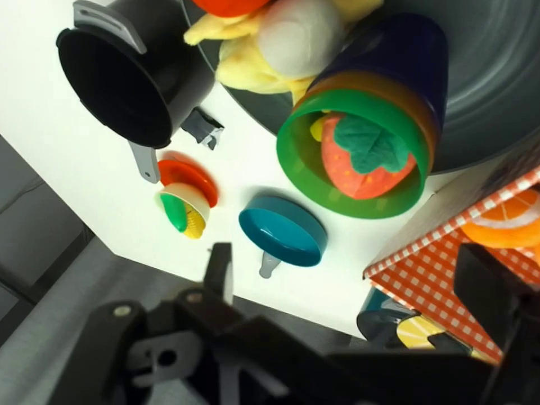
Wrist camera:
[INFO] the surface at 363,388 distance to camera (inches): 2.9
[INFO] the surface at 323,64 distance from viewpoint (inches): 9.3
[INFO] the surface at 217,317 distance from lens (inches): 4.1
